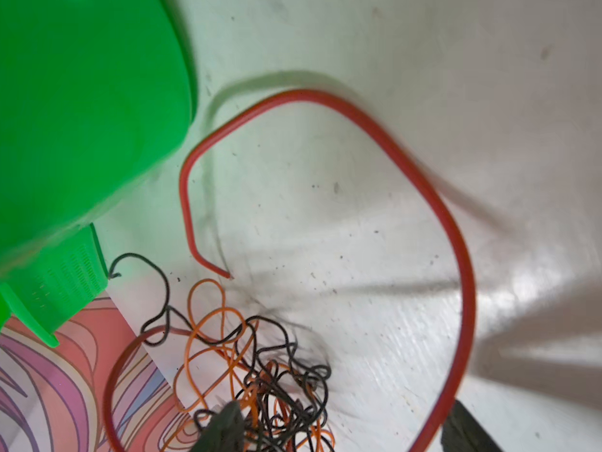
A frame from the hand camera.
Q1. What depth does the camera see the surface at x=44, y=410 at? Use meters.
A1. 0.622

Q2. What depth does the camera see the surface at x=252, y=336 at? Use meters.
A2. 0.203

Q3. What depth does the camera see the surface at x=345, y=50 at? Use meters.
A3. 0.081

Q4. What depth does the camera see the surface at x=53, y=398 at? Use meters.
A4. 0.631

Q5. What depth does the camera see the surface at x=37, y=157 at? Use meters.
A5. 0.096

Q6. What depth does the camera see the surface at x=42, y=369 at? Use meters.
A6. 0.632

